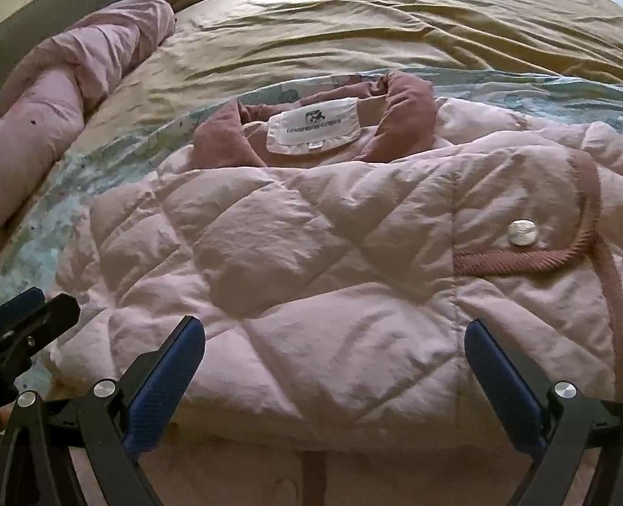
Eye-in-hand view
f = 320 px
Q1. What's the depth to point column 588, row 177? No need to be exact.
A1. about 10 cm

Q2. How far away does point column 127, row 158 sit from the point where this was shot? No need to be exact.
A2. about 43 cm

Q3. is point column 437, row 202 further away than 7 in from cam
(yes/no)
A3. no

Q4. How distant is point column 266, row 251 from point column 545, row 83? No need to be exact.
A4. about 35 cm

